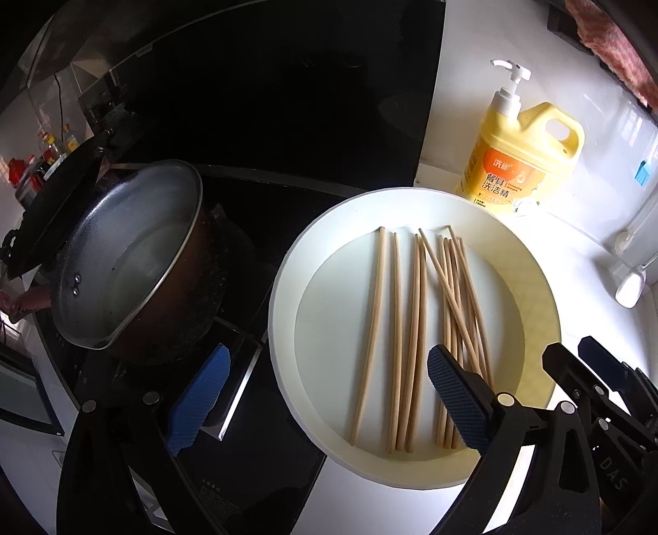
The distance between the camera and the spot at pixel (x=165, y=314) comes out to 14.7 cm.
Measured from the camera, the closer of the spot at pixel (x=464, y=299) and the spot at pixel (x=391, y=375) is the spot at pixel (x=391, y=375).
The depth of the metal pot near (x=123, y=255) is 23.9 cm.
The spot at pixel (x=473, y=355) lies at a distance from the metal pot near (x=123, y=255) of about 41.3 cm.
